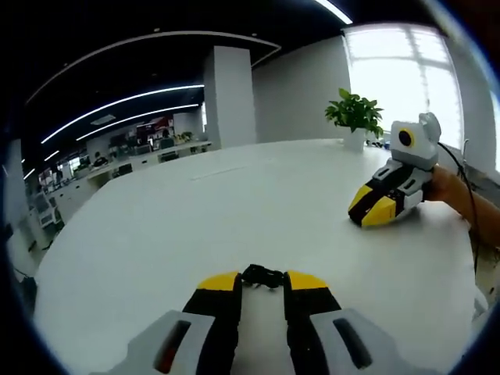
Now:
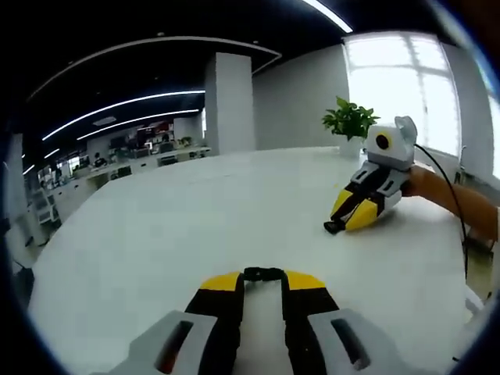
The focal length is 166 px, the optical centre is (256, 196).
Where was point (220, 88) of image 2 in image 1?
[219, 82]
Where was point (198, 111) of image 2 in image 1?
[198, 105]
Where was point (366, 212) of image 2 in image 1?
[383, 209]
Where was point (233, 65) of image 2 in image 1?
[232, 58]
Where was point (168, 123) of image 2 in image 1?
[167, 118]
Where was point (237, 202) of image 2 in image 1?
[244, 199]
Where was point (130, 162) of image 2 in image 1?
[130, 160]
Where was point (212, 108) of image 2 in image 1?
[212, 102]
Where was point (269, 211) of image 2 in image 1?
[279, 208]
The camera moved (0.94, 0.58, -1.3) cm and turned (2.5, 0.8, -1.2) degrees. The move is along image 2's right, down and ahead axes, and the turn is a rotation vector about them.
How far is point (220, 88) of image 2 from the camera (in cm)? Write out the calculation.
Match in image 1: (219, 82)
Lens distortion: too large to triangulate
Depth ≈ 236.7 cm
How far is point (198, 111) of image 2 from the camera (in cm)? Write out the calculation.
Match in image 1: (198, 105)
Lens distortion: too large to triangulate
Depth ≈ 445.5 cm
